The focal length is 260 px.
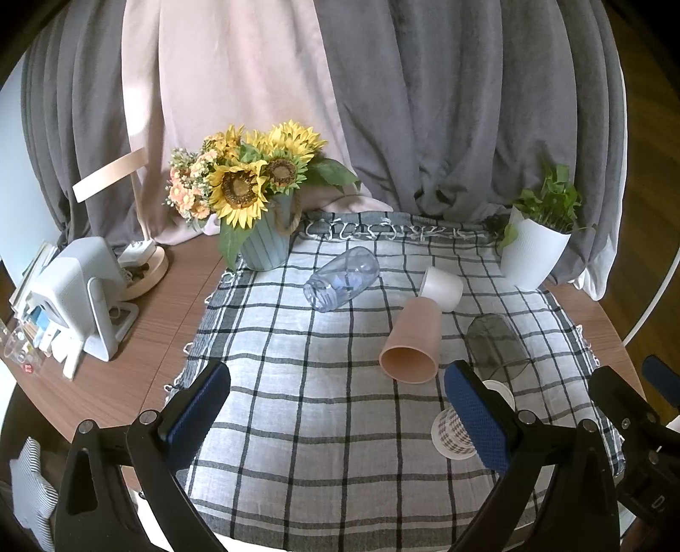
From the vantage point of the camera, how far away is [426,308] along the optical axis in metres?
0.34

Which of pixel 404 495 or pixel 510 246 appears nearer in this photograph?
pixel 404 495

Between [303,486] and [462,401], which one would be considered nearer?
[462,401]

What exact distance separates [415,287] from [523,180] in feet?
1.30

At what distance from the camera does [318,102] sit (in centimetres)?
42.6

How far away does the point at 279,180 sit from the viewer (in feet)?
1.09

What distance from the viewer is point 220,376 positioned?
9.4 centimetres

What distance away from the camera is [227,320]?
1.329 feet

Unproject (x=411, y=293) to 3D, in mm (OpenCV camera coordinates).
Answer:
(134, 11, 452)

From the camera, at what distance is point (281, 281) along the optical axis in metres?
0.48

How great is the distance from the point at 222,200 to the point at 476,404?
14.40 inches

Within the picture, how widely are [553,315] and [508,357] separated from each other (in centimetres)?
18.4

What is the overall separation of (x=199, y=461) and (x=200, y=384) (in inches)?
10.09

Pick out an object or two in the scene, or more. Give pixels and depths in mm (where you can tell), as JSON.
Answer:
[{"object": "smoky square cup", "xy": [495, 344], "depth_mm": 357}, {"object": "clear bottle-like cup", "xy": [342, 278]}, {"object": "pink cup", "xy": [415, 346], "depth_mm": 283}, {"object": "sunflower vase", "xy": [265, 238], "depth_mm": 447}, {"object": "white checked paper cup", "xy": [451, 431], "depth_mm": 229}]

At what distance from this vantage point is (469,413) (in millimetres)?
80

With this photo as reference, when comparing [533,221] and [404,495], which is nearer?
[404,495]

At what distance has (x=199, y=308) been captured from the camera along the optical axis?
1.414 ft

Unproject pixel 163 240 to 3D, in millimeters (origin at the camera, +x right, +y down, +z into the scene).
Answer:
(-487, -134, 606)
